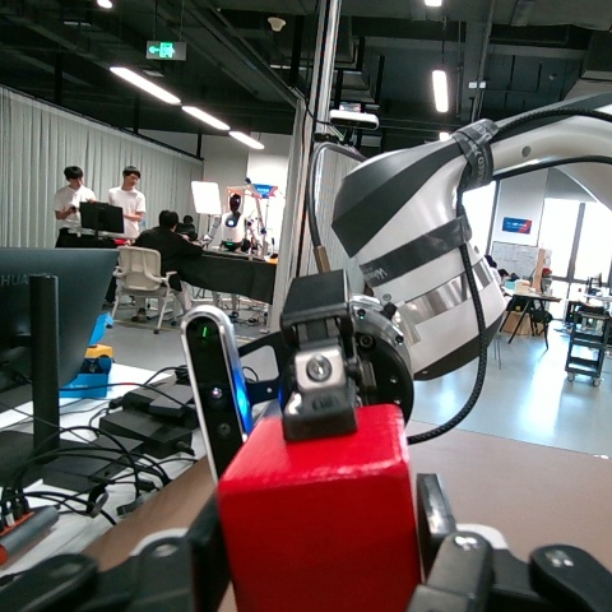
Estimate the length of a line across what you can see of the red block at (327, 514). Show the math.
Real size: about 4.8 cm
Opposite edges: (223, 527), (412, 505)
Apparent size = sqrt((412 - 223)^2 + (527 - 505)^2) = 190 px
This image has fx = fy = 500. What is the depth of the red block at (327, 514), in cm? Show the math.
Distance = focal length * real size / apparent size = 500 * 4.8 / 190 = 12.6 cm
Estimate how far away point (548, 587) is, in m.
0.10
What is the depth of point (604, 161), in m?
0.42
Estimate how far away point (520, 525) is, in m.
0.88
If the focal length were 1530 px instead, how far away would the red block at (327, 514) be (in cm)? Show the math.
Distance = focal length * real size / apparent size = 1530 * 4.8 / 190 = 38.7 cm
